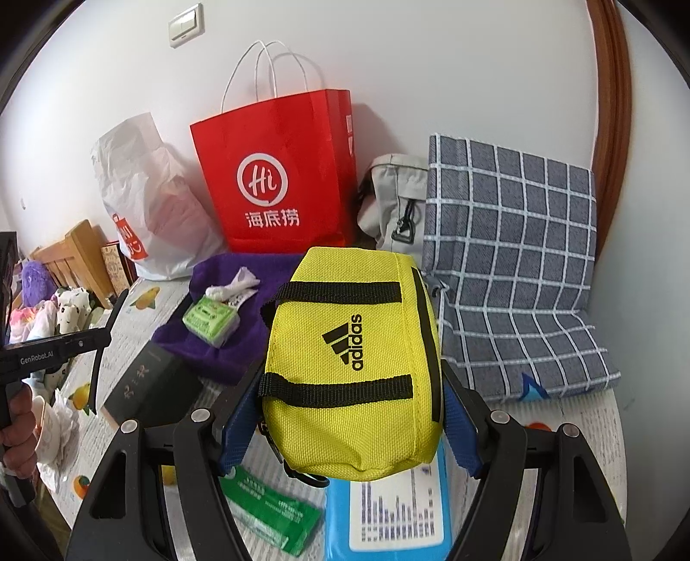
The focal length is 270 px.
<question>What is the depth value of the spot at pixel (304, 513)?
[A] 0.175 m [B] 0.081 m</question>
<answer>[A] 0.175 m</answer>
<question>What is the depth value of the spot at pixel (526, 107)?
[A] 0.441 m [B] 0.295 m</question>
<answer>[B] 0.295 m</answer>
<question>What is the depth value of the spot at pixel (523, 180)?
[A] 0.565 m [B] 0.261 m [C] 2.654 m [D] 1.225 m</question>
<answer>[B] 0.261 m</answer>
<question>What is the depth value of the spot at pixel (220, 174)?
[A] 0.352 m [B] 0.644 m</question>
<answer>[A] 0.352 m</answer>
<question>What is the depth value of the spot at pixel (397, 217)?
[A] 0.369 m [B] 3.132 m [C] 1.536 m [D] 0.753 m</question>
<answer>[A] 0.369 m</answer>
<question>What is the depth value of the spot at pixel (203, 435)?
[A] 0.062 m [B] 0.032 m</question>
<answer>[A] 0.062 m</answer>
